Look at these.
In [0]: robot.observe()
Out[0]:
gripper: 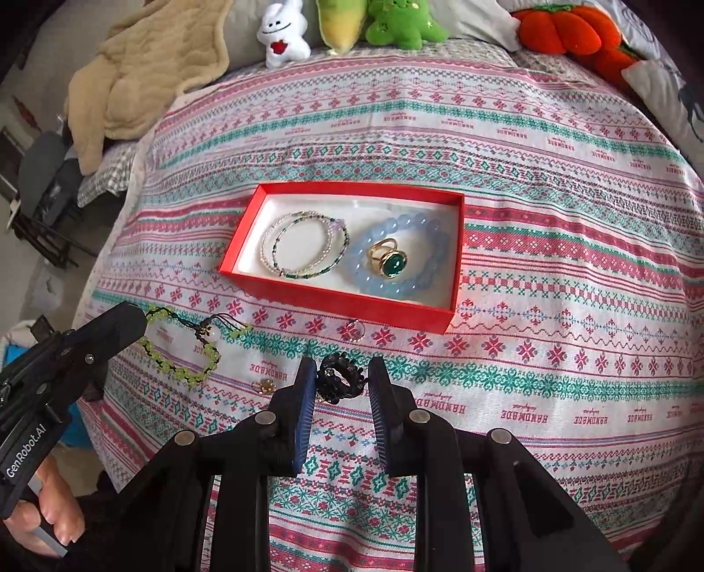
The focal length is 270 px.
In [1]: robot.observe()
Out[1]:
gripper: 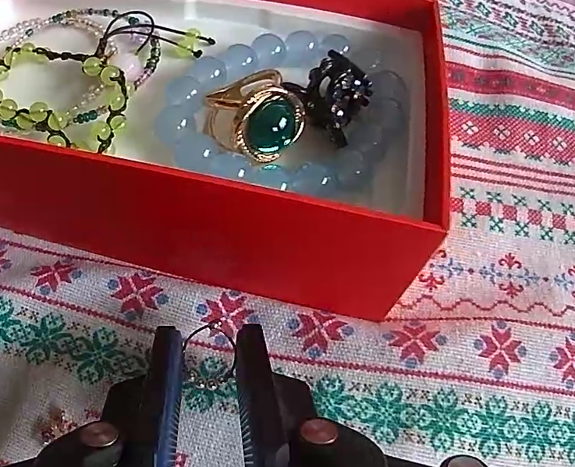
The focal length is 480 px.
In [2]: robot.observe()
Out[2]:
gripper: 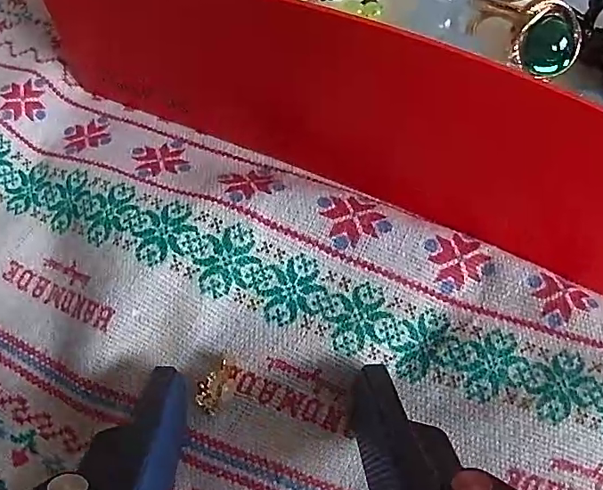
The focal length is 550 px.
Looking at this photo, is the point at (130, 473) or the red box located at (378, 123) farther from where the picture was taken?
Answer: red box located at (378, 123)
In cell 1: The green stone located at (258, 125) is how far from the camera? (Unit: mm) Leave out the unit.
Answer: 125
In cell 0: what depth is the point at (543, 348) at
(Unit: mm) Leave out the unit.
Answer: 164
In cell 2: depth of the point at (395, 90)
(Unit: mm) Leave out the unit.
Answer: 108
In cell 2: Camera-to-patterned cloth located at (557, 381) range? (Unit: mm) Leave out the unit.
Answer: 113
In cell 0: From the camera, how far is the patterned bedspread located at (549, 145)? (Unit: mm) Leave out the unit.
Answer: 222
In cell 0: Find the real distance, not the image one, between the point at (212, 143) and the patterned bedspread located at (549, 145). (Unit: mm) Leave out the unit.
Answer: 518
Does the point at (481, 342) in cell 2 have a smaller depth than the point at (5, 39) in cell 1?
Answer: yes
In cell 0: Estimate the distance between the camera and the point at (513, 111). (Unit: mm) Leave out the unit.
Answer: 235
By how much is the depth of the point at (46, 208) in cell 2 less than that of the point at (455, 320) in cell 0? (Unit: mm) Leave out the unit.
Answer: 56
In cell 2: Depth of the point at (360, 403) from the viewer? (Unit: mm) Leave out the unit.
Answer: 108
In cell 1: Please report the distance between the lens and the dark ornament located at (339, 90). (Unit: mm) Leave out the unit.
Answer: 128
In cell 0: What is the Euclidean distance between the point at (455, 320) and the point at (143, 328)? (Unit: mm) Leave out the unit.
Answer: 211
